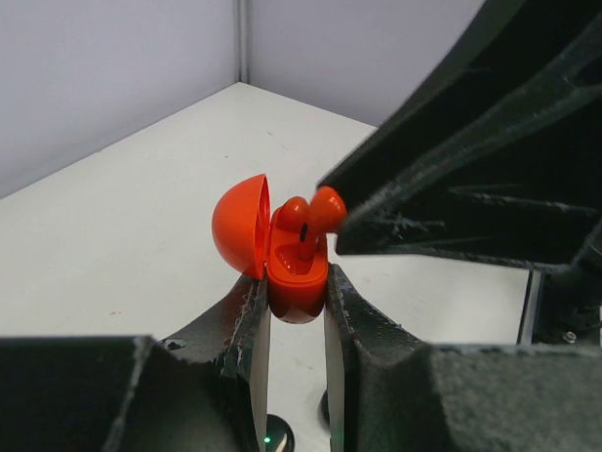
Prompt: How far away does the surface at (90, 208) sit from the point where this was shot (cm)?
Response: It's roughly 55.6 centimeters from the lens.

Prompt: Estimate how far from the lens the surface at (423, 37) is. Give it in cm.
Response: Somewhere near 70.9 centimeters.

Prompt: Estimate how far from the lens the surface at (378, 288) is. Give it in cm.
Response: I'd estimate 48.9 centimeters.

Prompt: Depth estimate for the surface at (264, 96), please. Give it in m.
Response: Depth: 0.878 meters.

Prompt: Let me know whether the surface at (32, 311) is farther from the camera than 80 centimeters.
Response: Nope

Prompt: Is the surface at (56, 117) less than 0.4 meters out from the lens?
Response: Nope

